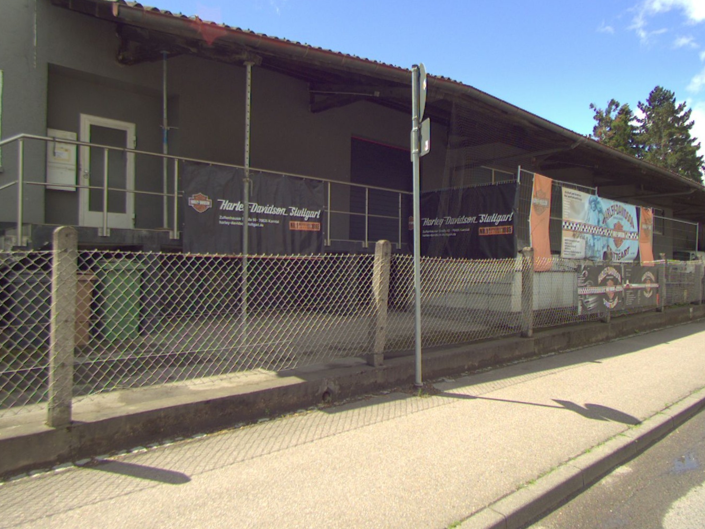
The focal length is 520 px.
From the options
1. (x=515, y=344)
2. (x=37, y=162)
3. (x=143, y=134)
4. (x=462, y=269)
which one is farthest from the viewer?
(x=462, y=269)

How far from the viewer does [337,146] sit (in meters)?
12.0

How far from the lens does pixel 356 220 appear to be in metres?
12.8

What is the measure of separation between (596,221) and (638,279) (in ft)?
5.48

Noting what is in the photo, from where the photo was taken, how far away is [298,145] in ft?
37.0

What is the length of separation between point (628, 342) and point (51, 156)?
9.98 metres

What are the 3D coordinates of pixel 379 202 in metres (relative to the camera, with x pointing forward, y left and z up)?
(13.35, -0.69, 1.52)

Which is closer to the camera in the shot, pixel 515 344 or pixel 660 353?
pixel 515 344

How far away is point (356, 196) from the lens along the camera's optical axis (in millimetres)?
12847

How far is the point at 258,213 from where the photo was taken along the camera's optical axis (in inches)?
338

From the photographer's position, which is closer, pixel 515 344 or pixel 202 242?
pixel 515 344

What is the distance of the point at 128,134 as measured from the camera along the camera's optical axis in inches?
365

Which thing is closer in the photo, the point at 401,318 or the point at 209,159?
the point at 209,159

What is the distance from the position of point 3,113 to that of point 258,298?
521cm

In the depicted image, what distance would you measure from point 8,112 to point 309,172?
225 inches

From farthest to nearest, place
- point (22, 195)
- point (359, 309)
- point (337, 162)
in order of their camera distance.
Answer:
point (337, 162) → point (359, 309) → point (22, 195)

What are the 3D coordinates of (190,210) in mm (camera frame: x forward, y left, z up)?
(7738, 2432, 784)

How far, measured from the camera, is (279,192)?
29.1ft

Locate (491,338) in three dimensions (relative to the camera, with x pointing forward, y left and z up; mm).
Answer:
(8066, -2110, -1081)

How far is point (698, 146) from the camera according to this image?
62.9 metres

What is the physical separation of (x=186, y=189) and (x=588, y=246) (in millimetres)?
8466

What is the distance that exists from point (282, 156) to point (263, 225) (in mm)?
2792

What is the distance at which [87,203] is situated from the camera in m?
8.77
